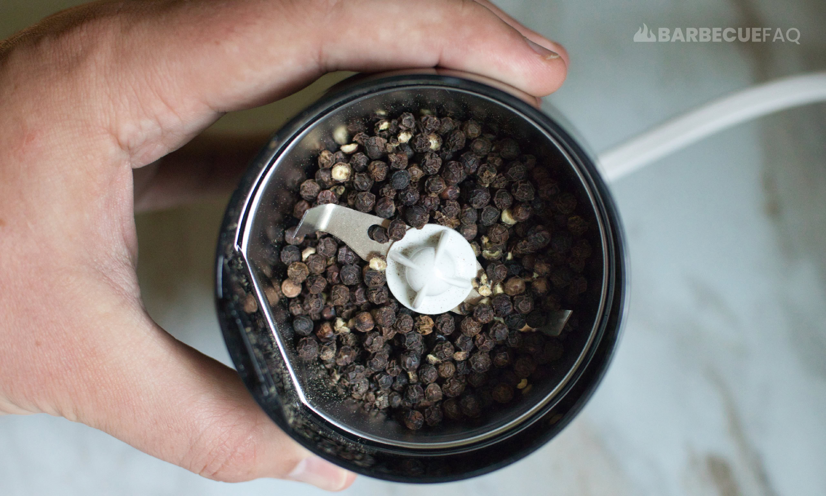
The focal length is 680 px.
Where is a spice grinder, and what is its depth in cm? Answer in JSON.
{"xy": [411, 277], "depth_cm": 15.2}
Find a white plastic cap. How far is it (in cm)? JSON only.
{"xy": [431, 269], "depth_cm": 14.9}
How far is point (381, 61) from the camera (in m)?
0.16
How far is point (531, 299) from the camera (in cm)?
15.6
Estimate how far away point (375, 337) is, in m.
0.16
